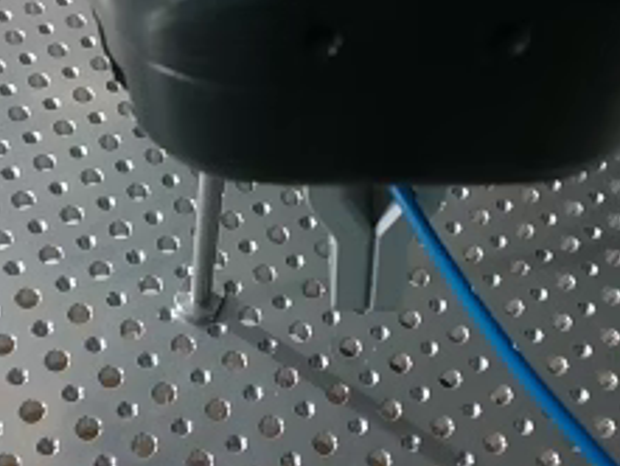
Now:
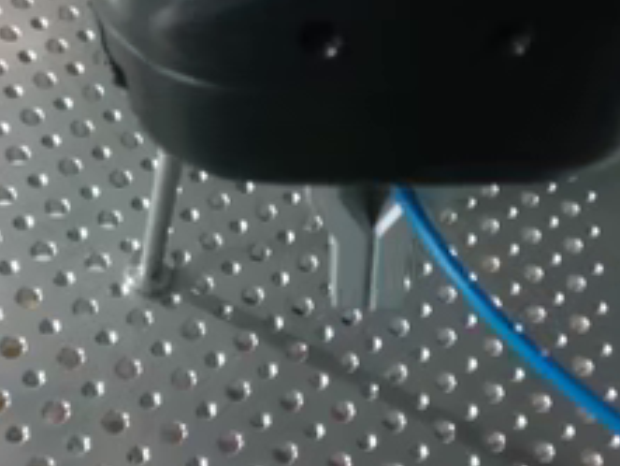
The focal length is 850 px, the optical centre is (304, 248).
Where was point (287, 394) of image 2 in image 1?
[323, 436]
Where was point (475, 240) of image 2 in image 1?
[547, 295]
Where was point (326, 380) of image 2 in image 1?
[367, 425]
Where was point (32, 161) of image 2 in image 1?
[104, 184]
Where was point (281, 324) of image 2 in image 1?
[326, 363]
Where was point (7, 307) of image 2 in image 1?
[58, 321]
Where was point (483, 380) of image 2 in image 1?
[537, 444]
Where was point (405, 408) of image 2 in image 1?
[446, 465]
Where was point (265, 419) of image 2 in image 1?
[297, 460]
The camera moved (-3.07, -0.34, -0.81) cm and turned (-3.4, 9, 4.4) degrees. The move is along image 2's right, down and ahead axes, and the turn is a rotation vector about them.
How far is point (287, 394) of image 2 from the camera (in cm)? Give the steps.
In image 1: (323, 436)
Lens distortion: small
With the camera's turn undone = (323, 436) rotated by (3.4, -9, -4.4) degrees = (202, 388)
Disparity in x = 202 - 287 = -85 px
Pixels from centre = 202 - 304 = -102 px
Depth = (focal length · move right - pixels from centre · move ahead) / disparity = (850 · (-3.07) - (-102) · (-0.81)) / (-85) = (-2609.5 - 82.62) / (-85) = -2692.12 / (-85) = 31.7 cm
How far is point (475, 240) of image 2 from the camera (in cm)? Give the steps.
In image 1: (547, 295)
Lens distortion: small
With the camera's turn undone = (547, 295) rotated by (3.4, -9, -4.4) degrees = (408, 231)
Disparity in x = 408 - 475 = -67 px
Pixels from centre = 408 - 304 = 104 px
Depth = (focal length · move right - pixels from centre · move ahead) / disparity = (850 · (-3.07) - 104 · (-0.81)) / (-67) = (-2609.5 - (-84.24)) / (-67) = -2525.26 / (-67) = 37.7 cm
